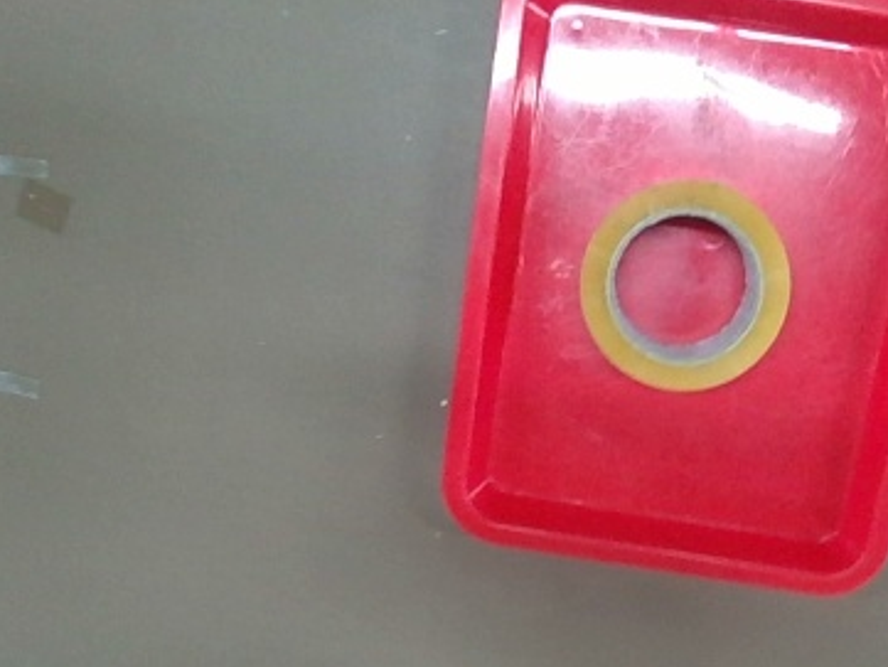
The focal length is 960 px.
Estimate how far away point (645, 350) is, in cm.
55.6
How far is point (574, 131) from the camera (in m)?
0.54
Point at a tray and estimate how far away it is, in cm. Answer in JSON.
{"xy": [731, 153], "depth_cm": 53.4}
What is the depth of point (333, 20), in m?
0.53
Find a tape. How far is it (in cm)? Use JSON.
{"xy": [697, 365], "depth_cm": 55.4}
